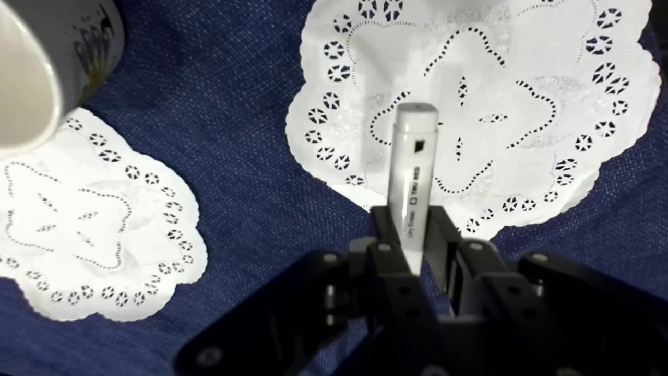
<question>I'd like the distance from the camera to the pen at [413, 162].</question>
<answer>around 0.155 metres</answer>
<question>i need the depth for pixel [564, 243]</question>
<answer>around 0.335 metres</answer>
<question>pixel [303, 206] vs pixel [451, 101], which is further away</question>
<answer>pixel [303, 206]</answer>
